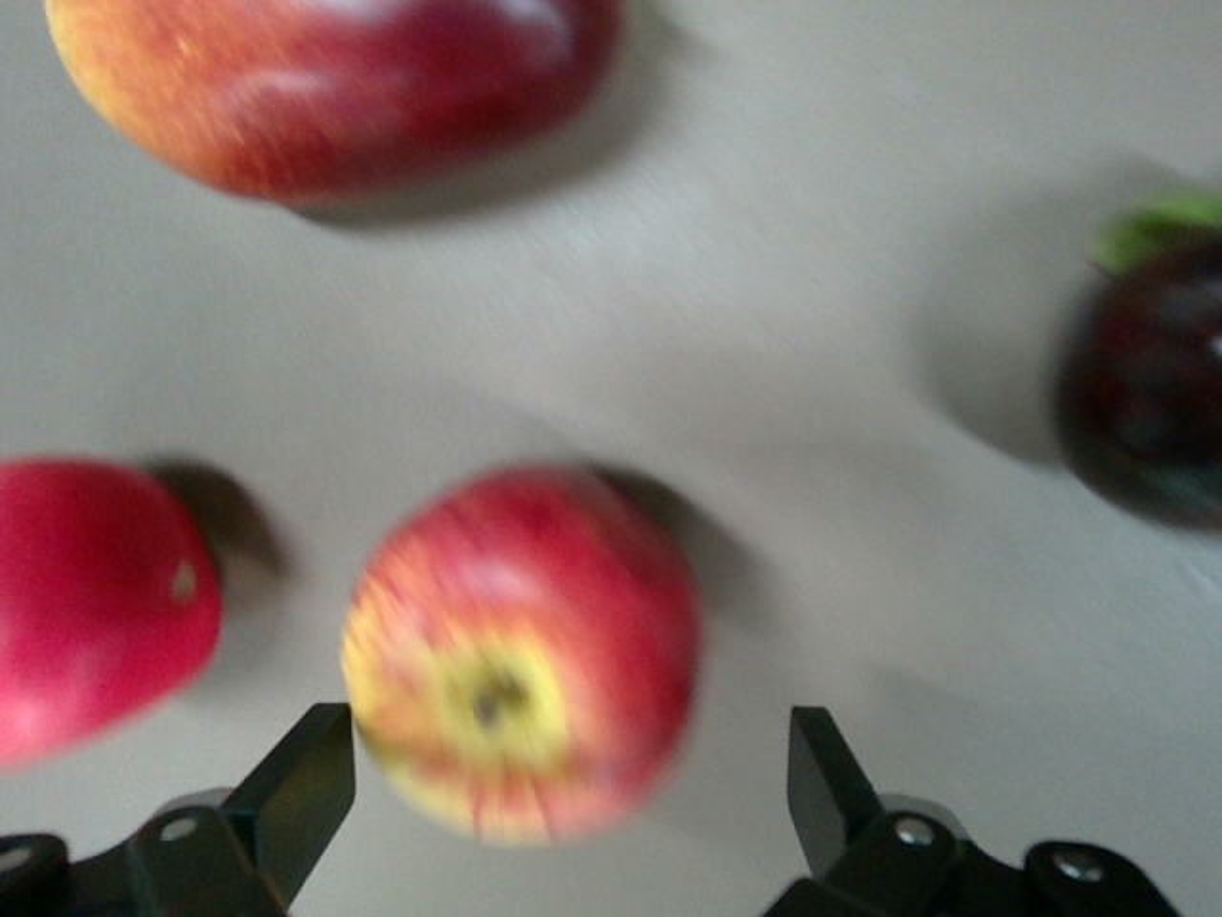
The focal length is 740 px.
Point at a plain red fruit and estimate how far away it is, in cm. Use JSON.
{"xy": [96, 597], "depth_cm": 16.3}
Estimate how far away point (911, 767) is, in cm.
18.9
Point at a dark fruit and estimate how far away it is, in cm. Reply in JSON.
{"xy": [1158, 371], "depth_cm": 12.0}
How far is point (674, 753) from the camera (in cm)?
14.3
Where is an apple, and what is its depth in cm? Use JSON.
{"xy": [520, 656], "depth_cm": 13.3}
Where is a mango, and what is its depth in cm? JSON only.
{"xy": [335, 88], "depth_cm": 12.9}
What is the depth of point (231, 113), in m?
0.14
